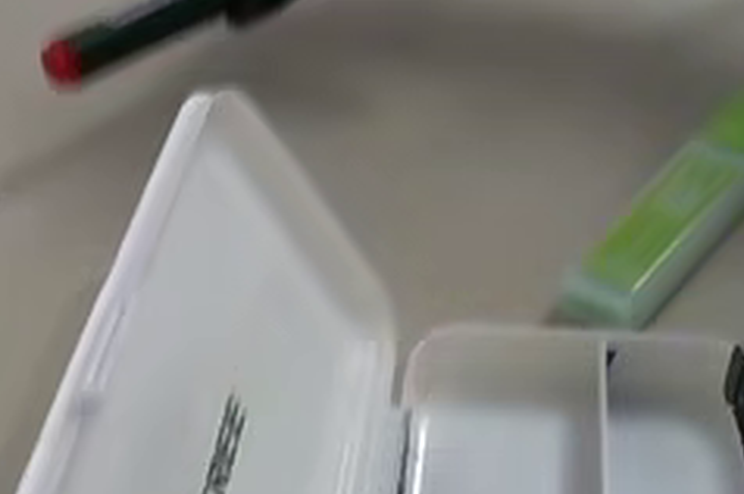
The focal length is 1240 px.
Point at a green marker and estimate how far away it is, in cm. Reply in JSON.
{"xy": [720, 173], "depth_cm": 34.8}
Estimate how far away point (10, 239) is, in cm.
38.7
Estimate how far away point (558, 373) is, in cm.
31.3
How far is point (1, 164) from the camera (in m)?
0.42
